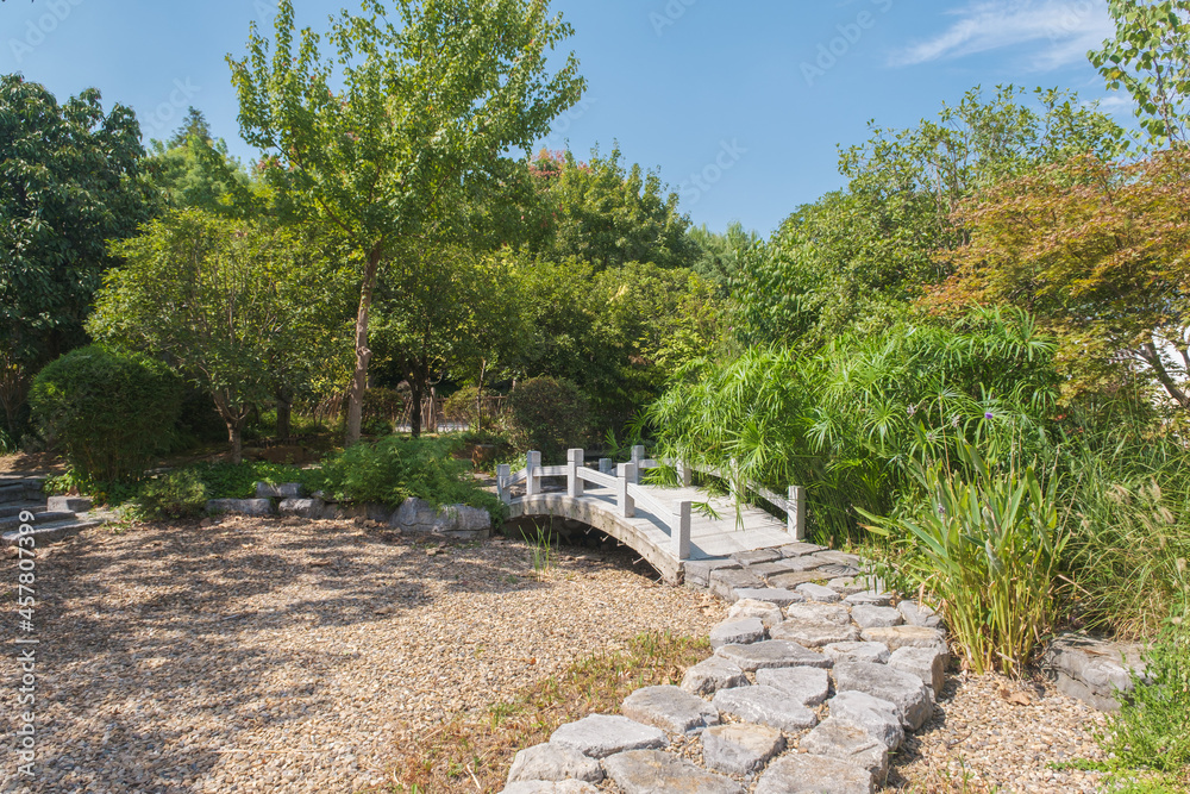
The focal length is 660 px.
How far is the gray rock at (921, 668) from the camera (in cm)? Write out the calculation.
Opposite edges: (891, 652), (942, 688)
True span ≈ 31.4 cm
Span in the image = √((942 − 891)² + (688 − 652)²) = 62 px
Distance = focal length × true span / span in the image = 660 × 31.4 / 62 = 334.3 cm
